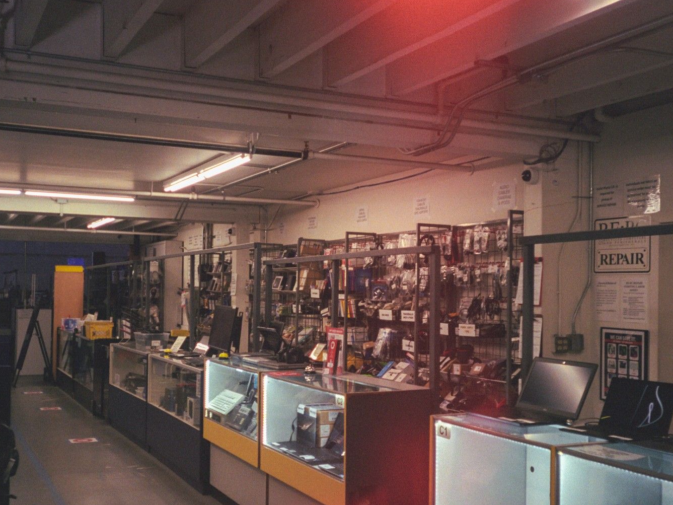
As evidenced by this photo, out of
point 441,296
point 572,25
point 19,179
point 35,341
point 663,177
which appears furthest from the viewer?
point 35,341

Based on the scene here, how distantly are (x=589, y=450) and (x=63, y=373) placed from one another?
36.9 feet

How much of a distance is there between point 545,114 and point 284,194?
5.82 meters

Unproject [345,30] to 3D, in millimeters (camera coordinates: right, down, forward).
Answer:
(53, -1254, 4117)

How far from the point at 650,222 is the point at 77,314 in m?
11.7

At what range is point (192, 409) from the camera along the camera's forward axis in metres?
6.41

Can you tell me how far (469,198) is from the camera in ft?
24.5

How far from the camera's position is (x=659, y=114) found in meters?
5.56

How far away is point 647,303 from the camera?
5556 mm

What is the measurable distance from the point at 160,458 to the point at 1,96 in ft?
12.8

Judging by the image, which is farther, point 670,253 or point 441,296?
point 441,296

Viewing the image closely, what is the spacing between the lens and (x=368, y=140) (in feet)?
19.3

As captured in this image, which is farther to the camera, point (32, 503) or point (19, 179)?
point (19, 179)

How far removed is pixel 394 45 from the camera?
450 cm

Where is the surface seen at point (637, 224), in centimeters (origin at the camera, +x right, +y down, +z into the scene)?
(241, -22, 574)

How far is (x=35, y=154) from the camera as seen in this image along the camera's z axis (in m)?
8.33

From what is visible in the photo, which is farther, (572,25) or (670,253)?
(670,253)

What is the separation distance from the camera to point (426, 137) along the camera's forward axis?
616cm

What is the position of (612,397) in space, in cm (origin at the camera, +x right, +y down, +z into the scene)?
(121, 64, 312)

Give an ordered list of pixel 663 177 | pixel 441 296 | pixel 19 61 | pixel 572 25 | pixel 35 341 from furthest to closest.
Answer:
pixel 35 341 > pixel 441 296 > pixel 663 177 > pixel 19 61 > pixel 572 25

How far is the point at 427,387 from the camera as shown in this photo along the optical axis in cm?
435

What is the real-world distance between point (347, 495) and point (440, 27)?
2.70 meters

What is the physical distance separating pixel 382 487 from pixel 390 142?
2952 mm
